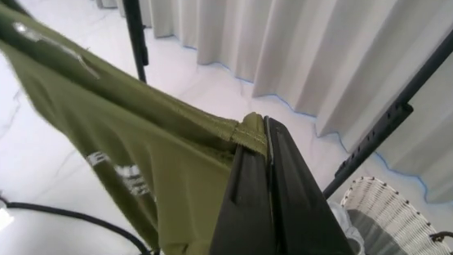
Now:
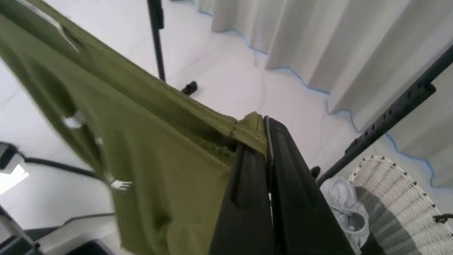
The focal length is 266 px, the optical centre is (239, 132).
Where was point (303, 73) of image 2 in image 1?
[289, 98]
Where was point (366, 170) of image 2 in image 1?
[358, 192]
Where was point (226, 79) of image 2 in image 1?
[214, 109]
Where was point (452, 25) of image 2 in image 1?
[423, 46]
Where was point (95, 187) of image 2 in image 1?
[83, 229]
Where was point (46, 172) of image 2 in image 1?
[29, 217]
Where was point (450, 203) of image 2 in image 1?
[446, 219]
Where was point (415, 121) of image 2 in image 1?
[402, 138]
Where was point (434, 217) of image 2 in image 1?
[431, 236]
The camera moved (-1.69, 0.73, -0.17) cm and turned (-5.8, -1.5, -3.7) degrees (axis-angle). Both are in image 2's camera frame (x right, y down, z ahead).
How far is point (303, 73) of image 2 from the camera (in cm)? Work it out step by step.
Match in image 1: (289, 98)
Lens distortion: small
Without the rotation = (289, 98) rotated by (5.8, 1.5, 3.7) degrees = (300, 74)
Shift in x = 300 − 303 = -3 px, too small to triangulate
Depth ≈ 145.8 cm
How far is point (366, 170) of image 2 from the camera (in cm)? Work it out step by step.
Match in image 1: (358, 192)
Lens distortion: small
Without the rotation = (358, 192) rotated by (5.8, 1.5, 3.7) degrees = (361, 172)
Shift in x = 361 − 366 = -5 px, too small to triangulate
Depth ≈ 78.9 cm
